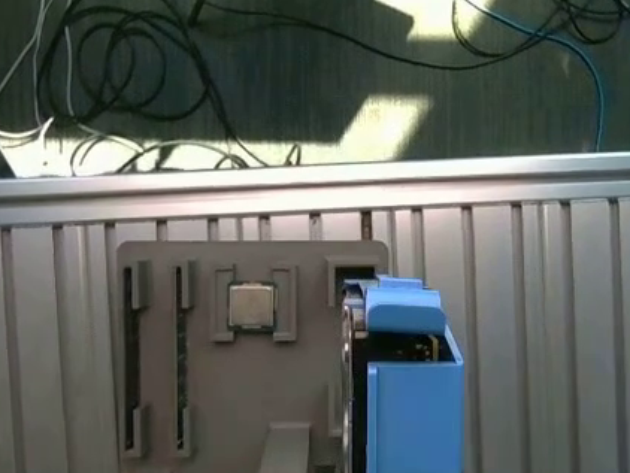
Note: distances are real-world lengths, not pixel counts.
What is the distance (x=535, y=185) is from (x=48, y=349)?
405mm

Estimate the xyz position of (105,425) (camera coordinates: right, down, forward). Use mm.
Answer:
(-164, 149, 468)

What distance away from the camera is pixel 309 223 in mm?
467

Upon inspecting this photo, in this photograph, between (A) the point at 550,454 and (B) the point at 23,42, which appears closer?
(A) the point at 550,454

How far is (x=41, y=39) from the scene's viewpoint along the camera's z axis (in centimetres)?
134.9

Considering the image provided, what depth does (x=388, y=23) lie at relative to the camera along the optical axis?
4.338 feet

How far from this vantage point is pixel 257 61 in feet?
4.36

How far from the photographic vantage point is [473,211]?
0.46m

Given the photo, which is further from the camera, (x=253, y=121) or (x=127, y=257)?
(x=253, y=121)

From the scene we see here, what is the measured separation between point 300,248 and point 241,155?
896mm

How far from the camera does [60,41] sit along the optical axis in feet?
4.42

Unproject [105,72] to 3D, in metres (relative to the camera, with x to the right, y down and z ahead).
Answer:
(-0.458, -0.359, 1.341)

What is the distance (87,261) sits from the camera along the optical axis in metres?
0.47

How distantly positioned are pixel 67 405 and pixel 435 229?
32.0 centimetres

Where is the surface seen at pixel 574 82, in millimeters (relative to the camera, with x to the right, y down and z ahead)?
(585, -347, 1304)

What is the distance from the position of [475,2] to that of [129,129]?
2.686 ft

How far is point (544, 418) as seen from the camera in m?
0.46

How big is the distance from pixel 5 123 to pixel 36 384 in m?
1.05

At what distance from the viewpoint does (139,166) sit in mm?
1332

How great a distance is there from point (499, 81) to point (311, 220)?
1.00 metres

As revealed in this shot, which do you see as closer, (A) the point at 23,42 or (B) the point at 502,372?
(B) the point at 502,372
